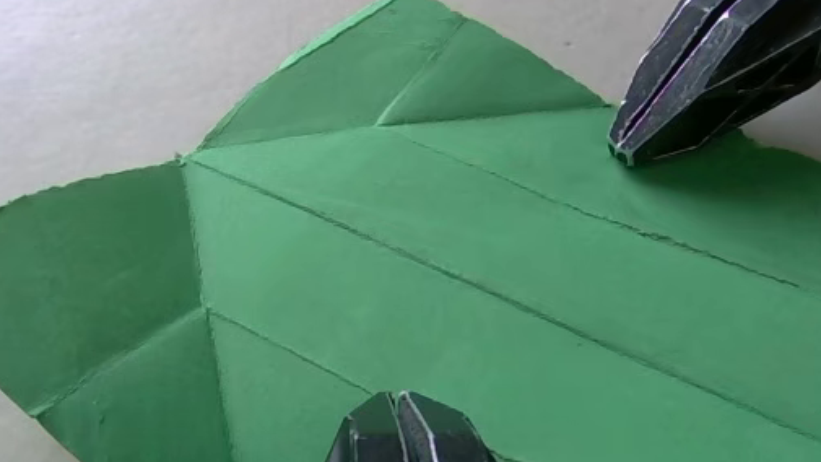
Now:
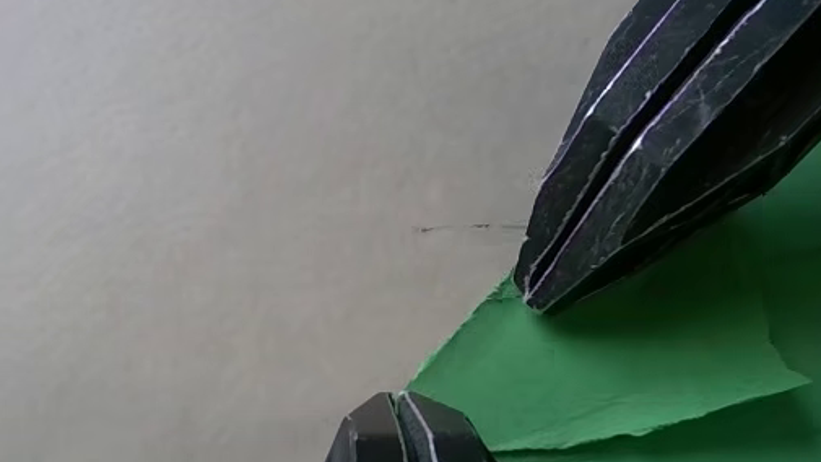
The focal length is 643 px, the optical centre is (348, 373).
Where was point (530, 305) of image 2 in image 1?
moved
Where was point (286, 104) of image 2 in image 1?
[192, 23]
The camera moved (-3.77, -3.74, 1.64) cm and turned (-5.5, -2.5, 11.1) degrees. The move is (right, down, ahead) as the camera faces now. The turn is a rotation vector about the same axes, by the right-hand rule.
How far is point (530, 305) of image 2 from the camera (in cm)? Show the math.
In image 1: it moved, so can't triangulate
Depth: about 10.8 cm
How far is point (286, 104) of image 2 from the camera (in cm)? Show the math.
In image 1: (192, 23)
Lens distortion: small
With the camera's turn undone = (192, 23) rotated by (5.5, 2.5, -11.1) degrees = (140, -20)
Shift in x = 140 - 286 = -146 px
Pixels from centre = 140 - 348 = -208 px
Depth = (focal length * move right - pixels from centre * move ahead) / shift = (643 * (-3.77) - (-208) * 1.64) / (-146) = (-2424.11 - (-341.12)) / (-146) = -2082.99 / (-146) = 14.3 cm
